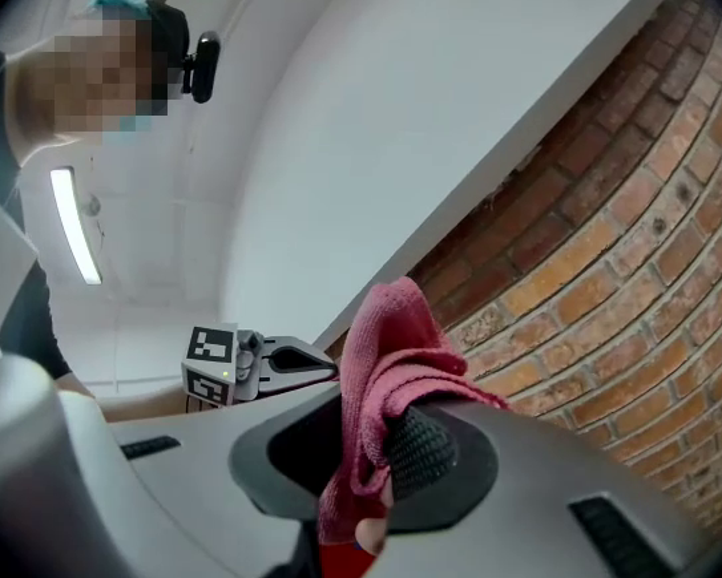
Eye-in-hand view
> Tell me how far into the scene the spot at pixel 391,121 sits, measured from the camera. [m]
Approximately 0.31 m.
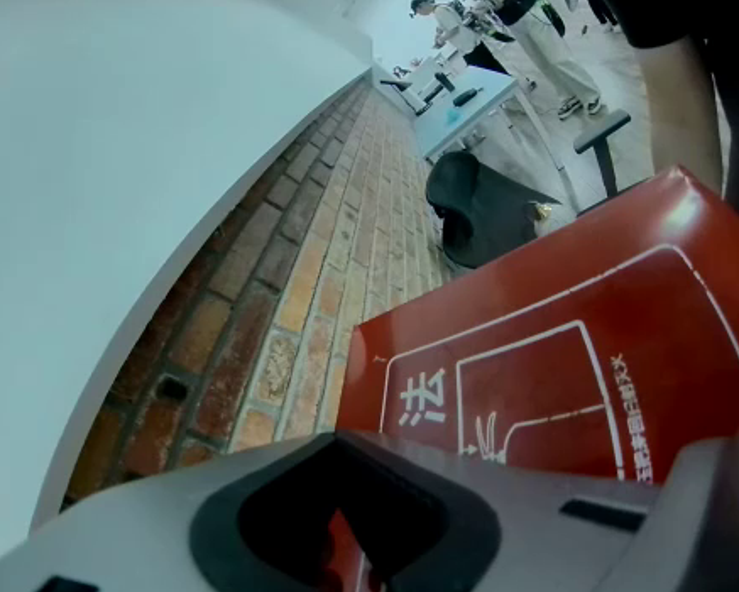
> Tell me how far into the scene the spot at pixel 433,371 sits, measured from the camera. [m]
Approximately 0.12 m.
